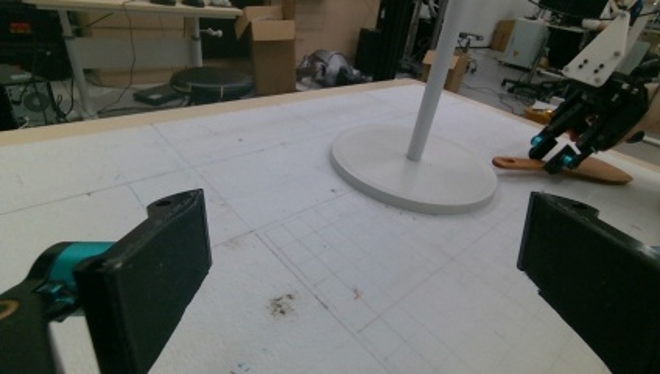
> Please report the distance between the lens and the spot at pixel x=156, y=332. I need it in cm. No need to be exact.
About 7 centimeters.
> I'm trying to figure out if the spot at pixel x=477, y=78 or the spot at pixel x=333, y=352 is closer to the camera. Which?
The nearer one is the spot at pixel x=333, y=352.
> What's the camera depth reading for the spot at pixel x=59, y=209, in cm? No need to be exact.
It's roughly 28 centimeters from the lens.
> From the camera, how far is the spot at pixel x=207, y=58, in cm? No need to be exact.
Looks like 223 centimeters.
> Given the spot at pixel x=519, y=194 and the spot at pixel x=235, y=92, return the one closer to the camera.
Should be the spot at pixel x=519, y=194.
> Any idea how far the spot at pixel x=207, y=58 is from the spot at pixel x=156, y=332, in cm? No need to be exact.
approx 246 centimeters
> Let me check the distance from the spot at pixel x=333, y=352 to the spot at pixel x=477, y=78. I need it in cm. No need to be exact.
I'd say 412 centimeters.
